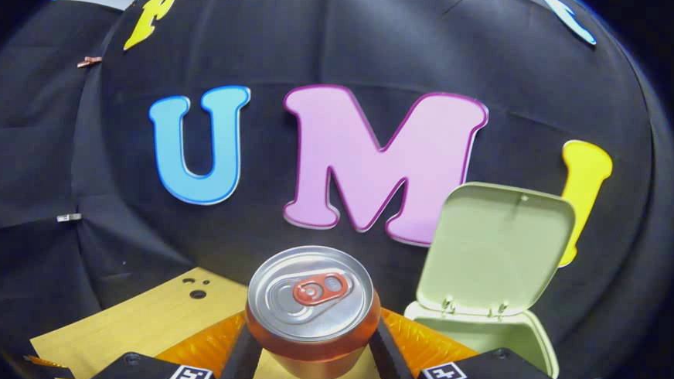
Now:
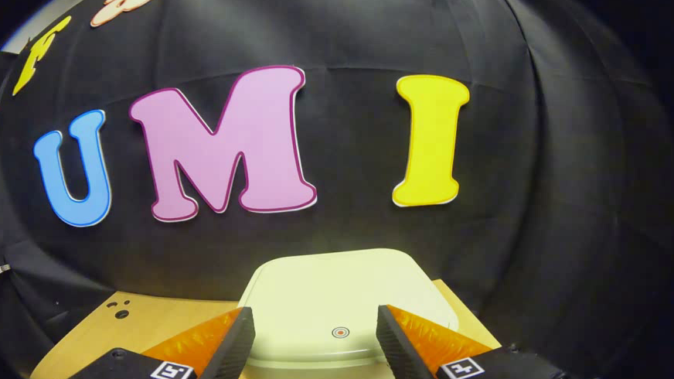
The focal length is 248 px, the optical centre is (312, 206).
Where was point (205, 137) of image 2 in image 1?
[371, 151]
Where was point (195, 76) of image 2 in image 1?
[368, 81]
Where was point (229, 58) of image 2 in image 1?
[411, 72]
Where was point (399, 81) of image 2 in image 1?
[565, 144]
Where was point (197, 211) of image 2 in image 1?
[336, 223]
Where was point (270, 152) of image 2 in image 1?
[435, 186]
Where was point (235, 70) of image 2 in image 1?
[416, 88]
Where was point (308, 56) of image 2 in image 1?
[491, 93]
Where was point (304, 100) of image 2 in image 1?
[480, 141]
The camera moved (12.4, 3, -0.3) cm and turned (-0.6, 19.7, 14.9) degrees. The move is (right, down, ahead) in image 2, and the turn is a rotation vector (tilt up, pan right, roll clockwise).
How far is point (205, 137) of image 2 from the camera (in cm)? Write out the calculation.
In image 1: (371, 151)
Lens distortion: too large to triangulate
Depth ≈ 40.1 cm
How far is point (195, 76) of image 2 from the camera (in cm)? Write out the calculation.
In image 1: (368, 81)
Lens distortion: too large to triangulate
Depth ≈ 35.4 cm
